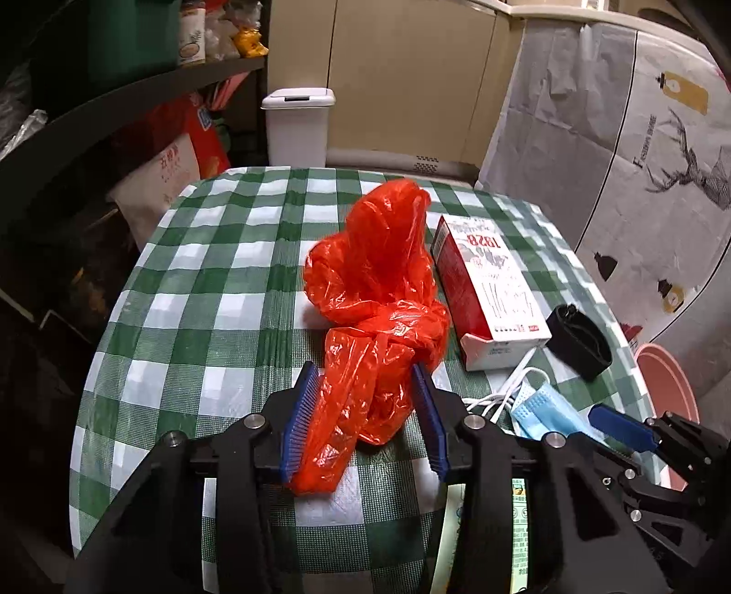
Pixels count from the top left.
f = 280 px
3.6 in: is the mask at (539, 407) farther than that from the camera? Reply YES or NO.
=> YES
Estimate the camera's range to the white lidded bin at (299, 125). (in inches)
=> Roughly 25.0 in from the viewpoint.
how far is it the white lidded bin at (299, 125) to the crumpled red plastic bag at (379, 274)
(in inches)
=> Approximately 27.9 in.
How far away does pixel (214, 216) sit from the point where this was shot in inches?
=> Looks like 9.4 in.
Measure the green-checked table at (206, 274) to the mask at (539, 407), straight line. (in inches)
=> Approximately 9.6 in.
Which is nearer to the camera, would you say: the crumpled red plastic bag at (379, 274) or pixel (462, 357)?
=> It looks like the crumpled red plastic bag at (379, 274) is nearer.
